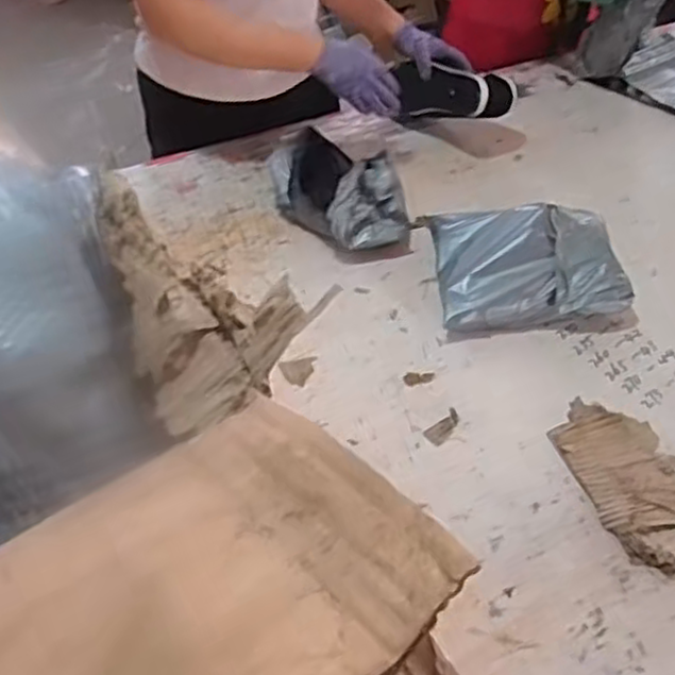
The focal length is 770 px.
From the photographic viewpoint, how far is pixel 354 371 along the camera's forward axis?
0.998 m

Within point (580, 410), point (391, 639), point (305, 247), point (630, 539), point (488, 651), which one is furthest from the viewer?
point (305, 247)

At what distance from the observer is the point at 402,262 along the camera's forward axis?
45.39 inches

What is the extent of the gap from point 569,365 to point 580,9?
3.011 feet

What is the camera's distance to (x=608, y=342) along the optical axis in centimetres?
103.9

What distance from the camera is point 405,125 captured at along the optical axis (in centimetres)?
143.9

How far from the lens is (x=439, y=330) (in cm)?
104.0

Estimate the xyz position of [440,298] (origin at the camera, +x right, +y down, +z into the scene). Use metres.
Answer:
(0.146, -0.055, 1.078)

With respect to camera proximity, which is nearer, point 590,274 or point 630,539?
point 630,539

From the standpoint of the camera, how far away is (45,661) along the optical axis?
0.845ft

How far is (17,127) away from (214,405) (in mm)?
2463

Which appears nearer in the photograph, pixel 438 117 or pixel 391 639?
pixel 391 639

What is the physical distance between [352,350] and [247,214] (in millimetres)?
327

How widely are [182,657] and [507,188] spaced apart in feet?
3.632

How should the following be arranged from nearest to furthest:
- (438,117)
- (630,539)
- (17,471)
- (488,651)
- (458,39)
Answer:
(17,471)
(488,651)
(630,539)
(438,117)
(458,39)

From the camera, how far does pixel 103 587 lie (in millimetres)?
275

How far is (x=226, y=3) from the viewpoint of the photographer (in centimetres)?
117.7

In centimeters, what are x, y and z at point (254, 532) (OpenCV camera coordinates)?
(-2.9, 6.9, 28.2)

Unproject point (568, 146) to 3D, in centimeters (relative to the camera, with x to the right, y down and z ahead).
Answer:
(43.7, -36.2, 142.0)

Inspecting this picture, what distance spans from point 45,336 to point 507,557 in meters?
0.581

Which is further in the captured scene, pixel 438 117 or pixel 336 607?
pixel 438 117

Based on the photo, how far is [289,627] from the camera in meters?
0.247

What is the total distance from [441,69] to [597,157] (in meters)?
0.344
